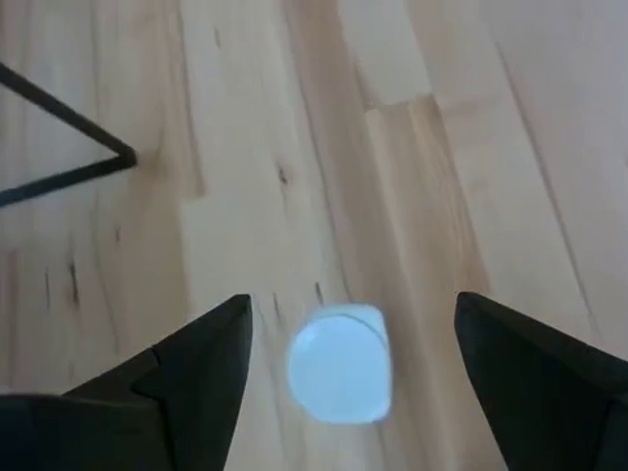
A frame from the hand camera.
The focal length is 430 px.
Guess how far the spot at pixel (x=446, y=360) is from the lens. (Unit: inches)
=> 9.0 in
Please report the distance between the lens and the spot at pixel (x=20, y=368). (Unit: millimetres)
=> 279 mm
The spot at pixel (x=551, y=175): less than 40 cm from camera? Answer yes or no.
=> Yes
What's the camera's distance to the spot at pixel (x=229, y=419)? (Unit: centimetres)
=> 8.7 cm
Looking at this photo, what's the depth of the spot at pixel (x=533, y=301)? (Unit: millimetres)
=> 226 mm
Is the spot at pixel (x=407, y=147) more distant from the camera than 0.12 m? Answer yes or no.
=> Yes
